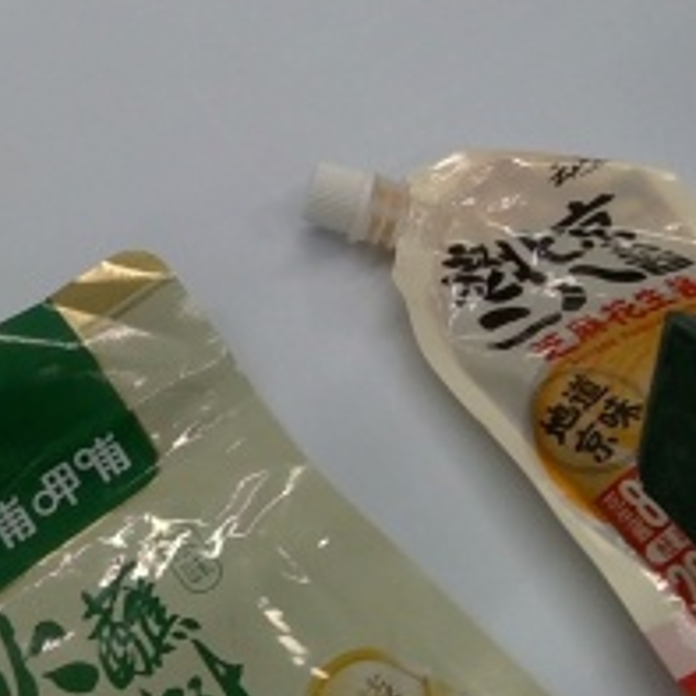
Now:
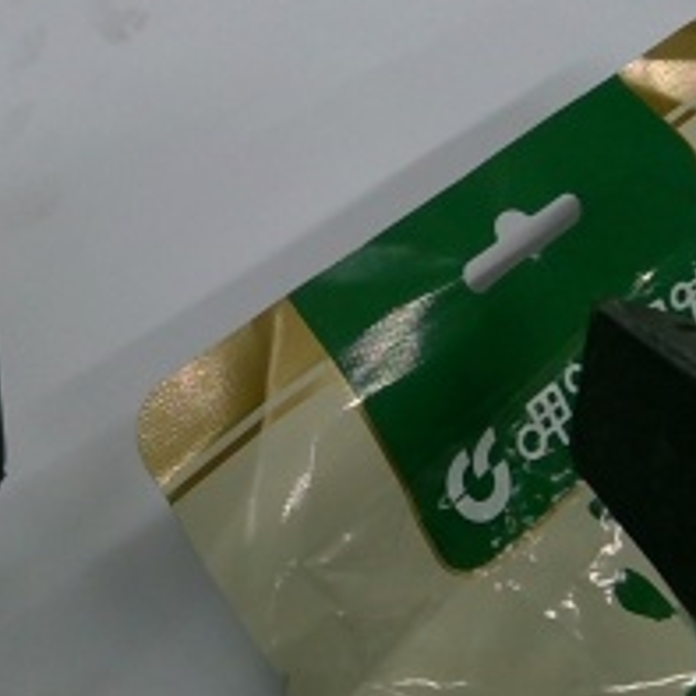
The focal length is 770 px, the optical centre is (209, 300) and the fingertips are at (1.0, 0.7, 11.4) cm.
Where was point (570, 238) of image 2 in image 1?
out of view
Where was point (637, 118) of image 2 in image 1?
[50, 332]
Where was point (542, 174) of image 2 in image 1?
out of view
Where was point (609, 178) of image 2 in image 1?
[21, 376]
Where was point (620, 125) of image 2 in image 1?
[37, 338]
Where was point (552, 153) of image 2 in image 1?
out of view
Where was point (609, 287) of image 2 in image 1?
[16, 457]
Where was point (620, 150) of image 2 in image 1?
[32, 354]
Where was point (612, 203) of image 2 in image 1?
[19, 395]
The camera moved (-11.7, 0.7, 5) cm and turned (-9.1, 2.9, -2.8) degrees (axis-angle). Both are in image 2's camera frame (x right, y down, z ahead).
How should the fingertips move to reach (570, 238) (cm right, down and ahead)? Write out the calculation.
Match in image 1: out of view, so can't triangulate
Depth by eye ≈ 12.2 cm
Right of the camera = (x − centre x) × depth ÷ focal length = (570 − 209) × 12.2 ÷ 770 = 5.7 cm
Down from the camera = (y − centre y) × depth ÷ focal length = (238 − 300) × 12.2 ÷ 770 = -1.0 cm
Offset = (right, down, depth) − fingertips = (5.7, -1.0, 12.2) − (1.0, 0.7, 11.4) = (4.7, -1.7, 0.8) cm
Would closing now pinch that exact spot? maybe
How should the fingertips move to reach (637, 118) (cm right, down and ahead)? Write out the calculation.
Match in image 1: (50, 332)
Lens distortion: small
Corrected for the turn = (50, 332) rotated by (9.1, -2.9, 2.8) degrees = (9, 200)
Parallax in x = 9 − 637 = -628 px
Pixels from centre = 9 − 209 = -200 px
Depth = (focal length × move right − pixels from centre × move ahead) ÷ parallax = (770 × (-11.7) − (-200) × 5) ÷ (-628) = (-9009 − (-1000)) ÷ (-628) = -8009 ÷ (-628) = 12.8 cm
Right of the camera = (x − centre x) × depth ÷ focal length = (637 − 209) × 12.8 ÷ 770 = 7.1 cm
Down from the camera = (y − centre y) × depth ÷ focal length = (118 − 300) × 12.8 ÷ 770 = -3.0 cm
Offset = (right, down, depth) − fingertips = (7.1, -3.0, 12.8) − (1.0, 0.7, 11.4) = (6.1, -3.7, 1.4) cm
Would closing now pinch that exact spot? no
